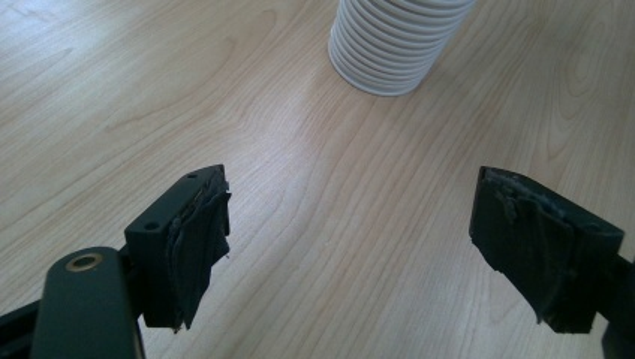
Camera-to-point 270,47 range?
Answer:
22.0 centimeters
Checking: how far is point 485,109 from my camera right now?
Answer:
23.3 centimeters
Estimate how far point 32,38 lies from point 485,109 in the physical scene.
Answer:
29.4 centimeters
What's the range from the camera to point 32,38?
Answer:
18.9 centimeters
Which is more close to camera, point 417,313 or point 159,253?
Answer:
Point 159,253
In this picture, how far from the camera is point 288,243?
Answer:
16.6 centimeters
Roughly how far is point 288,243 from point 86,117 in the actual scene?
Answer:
12.9 centimeters
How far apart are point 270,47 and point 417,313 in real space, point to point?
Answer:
18.7 centimeters
